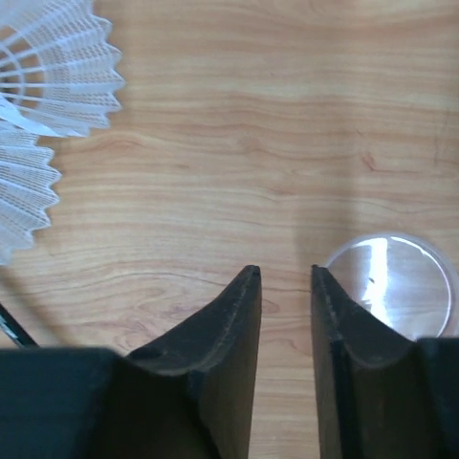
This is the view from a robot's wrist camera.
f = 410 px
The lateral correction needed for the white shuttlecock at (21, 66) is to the left.
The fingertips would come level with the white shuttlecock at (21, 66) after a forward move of 3.7 inches.
